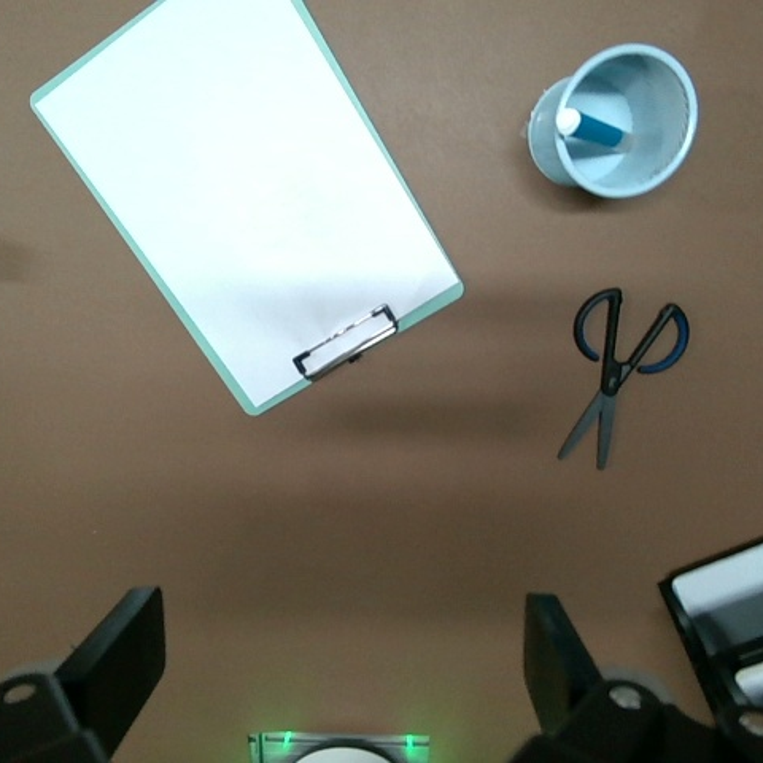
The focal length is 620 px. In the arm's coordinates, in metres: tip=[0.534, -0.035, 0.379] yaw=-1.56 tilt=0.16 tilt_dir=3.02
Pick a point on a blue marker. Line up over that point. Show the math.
Blue marker: pixel (601, 126)
Going straight down, the gripper lands at: (381, 336)
Offset right in the image ≈ 0.153 m
Offset up in the image ≈ 0.156 m
Image right, in the arm's axes = (cos(yaw), sin(yaw)) = (cos(-1.56), sin(-1.56)) = (0.011, -1.000)
Image up, in the arm's axes = (-sin(yaw), cos(yaw)) = (1.000, 0.011)
Move = offset right * image right + offset up * image up = 0.153 * (0.011, -1.000) + 0.156 * (1.000, 0.011) = (0.158, -0.151) m
Goal = tip + move = (0.534, -0.035) + (0.158, -0.151) = (0.692, -0.186) m
Distance to move = sqrt(0.158^2 + (-0.151)^2) = 0.219 m
Lined up to begin with (within 0.02 m)? 0.219 >= 0.02, so no
